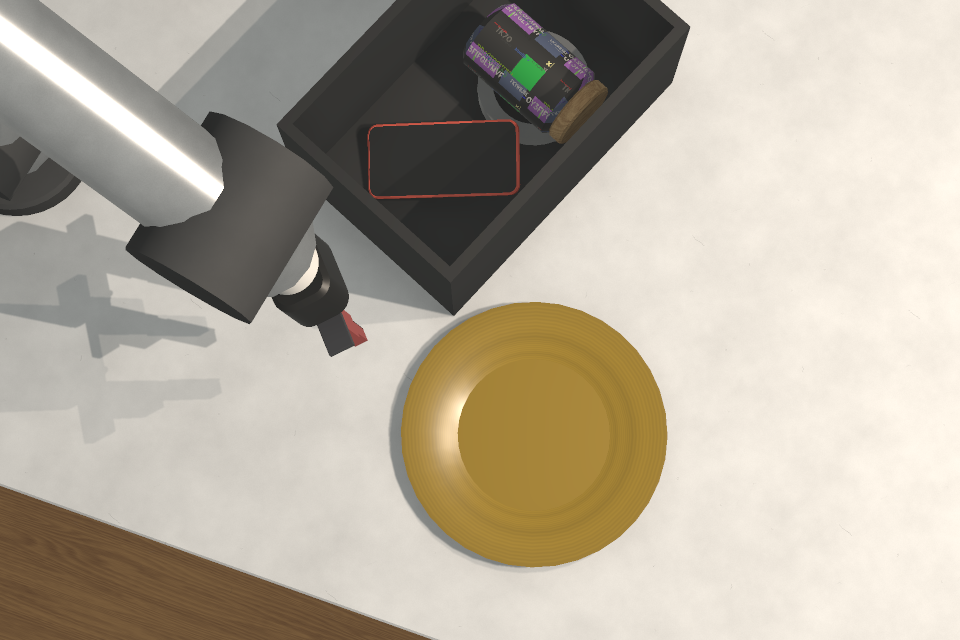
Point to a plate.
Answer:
(534,434)

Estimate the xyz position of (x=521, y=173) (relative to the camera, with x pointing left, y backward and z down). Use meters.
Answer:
(-0.038, -1.837, -0.135)

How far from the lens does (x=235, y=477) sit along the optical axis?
1795mm

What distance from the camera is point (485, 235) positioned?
165.7cm

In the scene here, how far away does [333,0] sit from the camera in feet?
6.129

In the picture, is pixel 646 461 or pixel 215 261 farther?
pixel 646 461

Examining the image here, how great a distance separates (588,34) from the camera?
1859mm

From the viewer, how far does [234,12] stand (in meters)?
1.867

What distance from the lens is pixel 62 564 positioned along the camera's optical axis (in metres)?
2.483

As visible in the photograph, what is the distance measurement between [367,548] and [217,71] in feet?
1.530

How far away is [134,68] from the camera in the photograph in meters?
1.858

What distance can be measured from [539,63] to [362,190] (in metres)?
0.212

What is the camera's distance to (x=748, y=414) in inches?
70.99

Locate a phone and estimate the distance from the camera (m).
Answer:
(444, 159), 1.811 m

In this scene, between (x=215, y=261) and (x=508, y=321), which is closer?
(x=215, y=261)

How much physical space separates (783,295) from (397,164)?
1.225 feet

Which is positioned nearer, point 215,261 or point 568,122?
point 215,261

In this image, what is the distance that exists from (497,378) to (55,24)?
63.5 cm

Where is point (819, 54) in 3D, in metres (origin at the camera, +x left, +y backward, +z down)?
(-0.317, -1.858, -0.248)
